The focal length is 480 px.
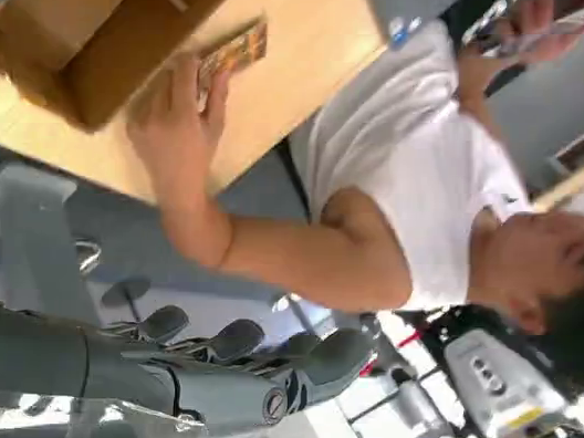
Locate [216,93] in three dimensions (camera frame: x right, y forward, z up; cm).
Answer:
(-7.7, 48.1, 12.7)

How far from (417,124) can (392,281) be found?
236 mm

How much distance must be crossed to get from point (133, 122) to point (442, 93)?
509 mm

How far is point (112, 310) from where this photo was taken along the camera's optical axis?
104.23 inches

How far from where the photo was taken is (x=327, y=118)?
2.506 feet

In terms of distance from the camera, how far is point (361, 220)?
2.336ft

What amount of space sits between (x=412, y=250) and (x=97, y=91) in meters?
0.526

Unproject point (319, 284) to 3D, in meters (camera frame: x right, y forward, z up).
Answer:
(0.035, 0.662, -0.090)

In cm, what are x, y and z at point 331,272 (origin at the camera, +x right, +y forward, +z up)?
(5.1, 66.2, -7.3)

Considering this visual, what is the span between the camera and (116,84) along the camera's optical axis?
0.951ft

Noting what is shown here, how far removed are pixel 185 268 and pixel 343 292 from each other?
2.226 metres

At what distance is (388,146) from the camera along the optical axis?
0.735 m

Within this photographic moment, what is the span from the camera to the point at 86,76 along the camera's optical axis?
30.2 centimetres

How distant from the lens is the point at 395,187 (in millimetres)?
724

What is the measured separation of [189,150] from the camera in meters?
0.479

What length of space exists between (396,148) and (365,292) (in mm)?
217

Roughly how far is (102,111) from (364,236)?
47.6cm

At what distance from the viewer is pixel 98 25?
0.996ft
